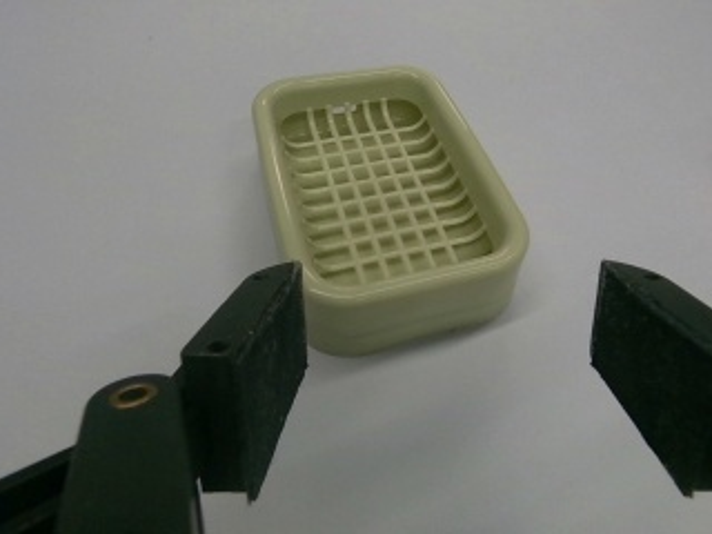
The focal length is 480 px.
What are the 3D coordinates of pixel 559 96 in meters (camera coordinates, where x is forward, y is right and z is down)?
(0.264, 0.116, -0.097)

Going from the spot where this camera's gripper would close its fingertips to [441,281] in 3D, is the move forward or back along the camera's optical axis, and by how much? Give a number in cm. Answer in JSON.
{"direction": "forward", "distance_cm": 4.2}

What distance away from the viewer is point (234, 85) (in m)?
0.268

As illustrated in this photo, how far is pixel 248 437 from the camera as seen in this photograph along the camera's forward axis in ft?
0.239

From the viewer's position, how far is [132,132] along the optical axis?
0.805ft

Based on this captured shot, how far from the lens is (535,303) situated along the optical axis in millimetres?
183

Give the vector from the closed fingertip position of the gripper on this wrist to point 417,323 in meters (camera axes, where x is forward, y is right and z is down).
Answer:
(0.054, 0.001, 0.012)

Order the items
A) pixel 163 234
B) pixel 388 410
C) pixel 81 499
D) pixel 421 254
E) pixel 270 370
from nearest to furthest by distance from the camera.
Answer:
pixel 81 499 → pixel 270 370 → pixel 388 410 → pixel 421 254 → pixel 163 234

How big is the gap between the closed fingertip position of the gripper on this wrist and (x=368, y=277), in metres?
0.065

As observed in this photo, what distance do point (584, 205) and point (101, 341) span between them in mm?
205

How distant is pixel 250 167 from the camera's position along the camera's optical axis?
0.753ft

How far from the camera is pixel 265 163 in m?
0.186

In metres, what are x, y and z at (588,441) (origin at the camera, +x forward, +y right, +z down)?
(0.152, 0.076, 0.057)

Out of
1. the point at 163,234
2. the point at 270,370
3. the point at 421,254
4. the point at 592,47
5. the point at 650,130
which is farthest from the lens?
the point at 592,47

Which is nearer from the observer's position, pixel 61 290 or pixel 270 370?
pixel 270 370

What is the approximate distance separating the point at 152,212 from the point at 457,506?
0.166m

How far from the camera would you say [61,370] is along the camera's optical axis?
0.172 m

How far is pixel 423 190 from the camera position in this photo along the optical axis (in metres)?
0.196

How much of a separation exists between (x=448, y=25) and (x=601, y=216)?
174 mm

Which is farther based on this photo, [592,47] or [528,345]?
[592,47]

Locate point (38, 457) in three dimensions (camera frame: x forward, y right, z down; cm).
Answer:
(15.5, -9.6, 5.8)

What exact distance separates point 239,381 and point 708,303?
0.636 feet

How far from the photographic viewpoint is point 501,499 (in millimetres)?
143

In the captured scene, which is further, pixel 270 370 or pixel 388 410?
pixel 388 410

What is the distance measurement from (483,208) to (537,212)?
47 millimetres

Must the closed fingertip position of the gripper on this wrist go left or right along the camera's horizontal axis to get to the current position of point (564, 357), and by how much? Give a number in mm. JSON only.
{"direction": "right", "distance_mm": 56}

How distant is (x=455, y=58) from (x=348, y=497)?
24.7 cm
